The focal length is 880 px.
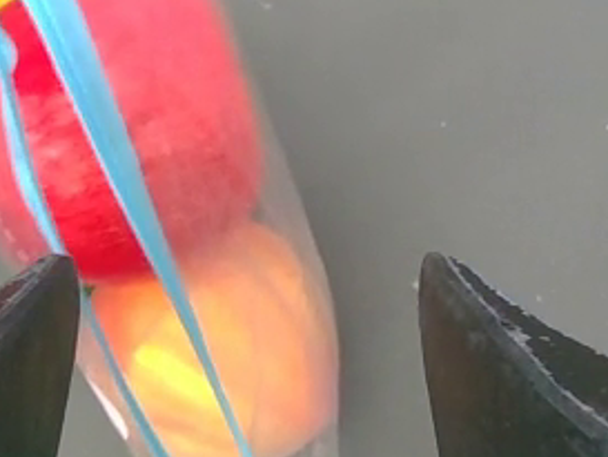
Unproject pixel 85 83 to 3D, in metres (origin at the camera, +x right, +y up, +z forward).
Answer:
(-0.038, 0.025, 0.149)

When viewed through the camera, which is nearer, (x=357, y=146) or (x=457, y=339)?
(x=457, y=339)

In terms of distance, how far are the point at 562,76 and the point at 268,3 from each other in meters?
0.12

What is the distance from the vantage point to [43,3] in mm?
140

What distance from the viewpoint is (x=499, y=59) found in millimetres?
358

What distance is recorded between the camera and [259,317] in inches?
8.97

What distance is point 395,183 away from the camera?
0.34 meters

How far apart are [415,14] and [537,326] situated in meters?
0.27

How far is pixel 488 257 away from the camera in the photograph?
1.095ft

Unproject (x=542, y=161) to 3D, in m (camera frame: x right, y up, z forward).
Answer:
(0.094, 0.027, 0.346)

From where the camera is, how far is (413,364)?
321mm

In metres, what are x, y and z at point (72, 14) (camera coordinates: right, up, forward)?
(-0.040, 0.036, 0.145)

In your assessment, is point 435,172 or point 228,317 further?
point 435,172

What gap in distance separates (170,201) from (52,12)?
0.06 meters

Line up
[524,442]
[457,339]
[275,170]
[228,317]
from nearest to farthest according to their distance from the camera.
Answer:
[524,442] < [457,339] < [228,317] < [275,170]

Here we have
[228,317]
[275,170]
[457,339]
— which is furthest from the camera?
[275,170]

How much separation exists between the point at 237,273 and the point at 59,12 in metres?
0.09

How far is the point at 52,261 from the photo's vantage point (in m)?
0.14

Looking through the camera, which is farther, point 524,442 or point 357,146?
point 357,146

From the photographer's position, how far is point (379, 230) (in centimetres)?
33.4

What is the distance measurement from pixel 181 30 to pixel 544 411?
0.418ft

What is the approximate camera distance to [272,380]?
23.5cm

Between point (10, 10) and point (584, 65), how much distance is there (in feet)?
0.87
